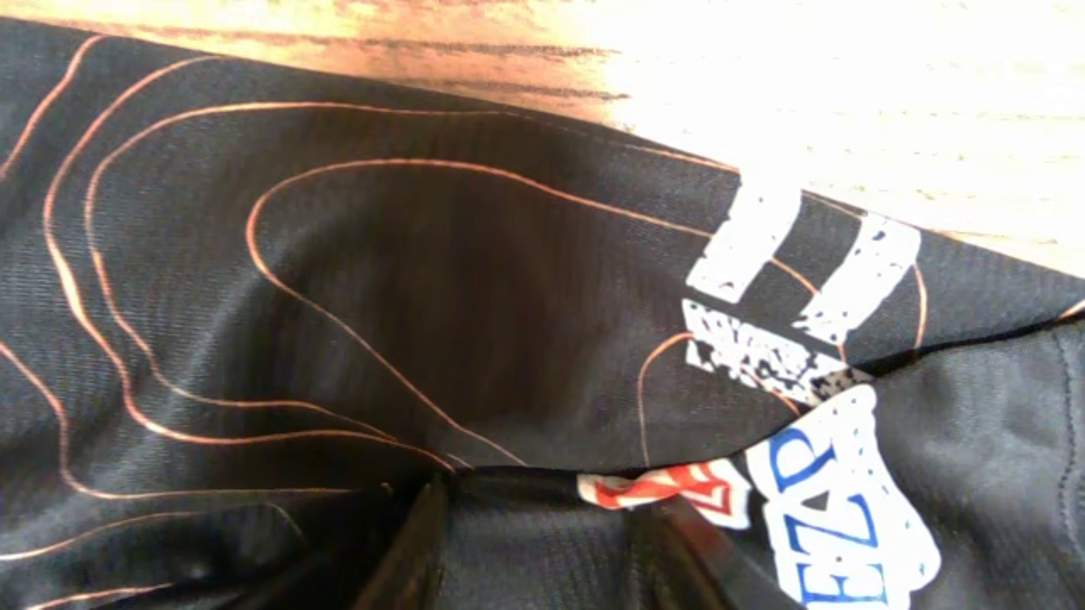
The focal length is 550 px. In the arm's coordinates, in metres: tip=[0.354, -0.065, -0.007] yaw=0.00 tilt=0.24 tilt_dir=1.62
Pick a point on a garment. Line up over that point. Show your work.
Garment: pixel (367, 287)
Where the gripper would land: (539, 495)
Gap right in the image ≈ -0.029 m
Gap up in the image ≈ 0.037 m
Image right, in the arm's axes = (cos(yaw), sin(yaw)) = (cos(0.00), sin(0.00)) = (1.000, 0.000)
Image up, in the arm's axes = (-sin(yaw), cos(yaw)) = (0.000, 1.000)
Move = gap right * image right + gap up * image up = -0.029 * (1.000, 0.000) + 0.037 * (0.000, 1.000) = (-0.029, 0.037) m
Target = tip + move = (0.354, -0.065) + (-0.029, 0.037) = (0.325, -0.028) m
Length of the move = sqrt((-0.029)^2 + 0.037^2) = 0.047 m
Lined up to begin with (within 0.02 m)? 0.047 >= 0.02, so no
